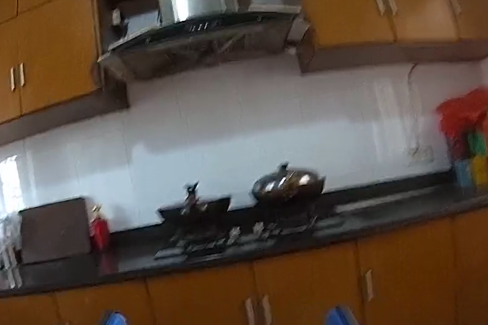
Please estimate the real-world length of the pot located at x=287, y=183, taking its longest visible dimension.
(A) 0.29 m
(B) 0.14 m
(A)
